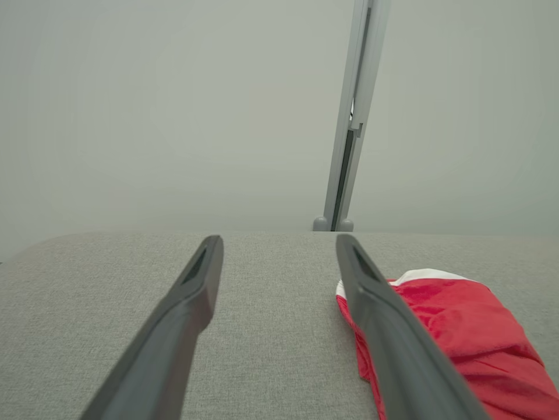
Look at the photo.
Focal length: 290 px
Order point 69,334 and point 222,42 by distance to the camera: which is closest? Point 69,334, it seems.
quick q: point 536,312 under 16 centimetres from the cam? No
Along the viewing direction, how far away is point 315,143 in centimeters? It's roughly 73.7 centimetres from the lens.
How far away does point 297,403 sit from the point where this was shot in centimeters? Approximately 21.4 centimetres.
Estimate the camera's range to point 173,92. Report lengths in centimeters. The depth is 66.7 centimetres.
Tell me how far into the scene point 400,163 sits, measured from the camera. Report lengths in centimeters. 76.0 centimetres.
